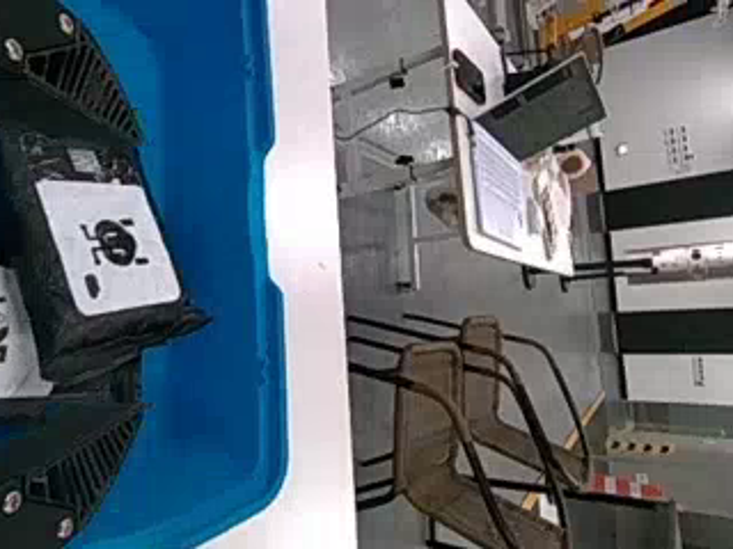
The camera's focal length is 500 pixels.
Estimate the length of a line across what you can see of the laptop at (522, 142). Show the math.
True size ≈ 35.1 cm
Edge pixels: (478, 210), (581, 53)
Size in pixels = sqrt((581 - 478)^2 + (210 - 53)^2) = 188 px
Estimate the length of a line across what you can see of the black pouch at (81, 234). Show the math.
True size ≈ 7.5 cm
Edge pixels: (14, 264), (153, 204)
Size in pixels = sqrt((153 - 14)^2 + (264 - 204)^2) = 151 px
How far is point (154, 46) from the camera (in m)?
0.322
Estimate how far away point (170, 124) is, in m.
0.320
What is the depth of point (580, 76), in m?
0.998
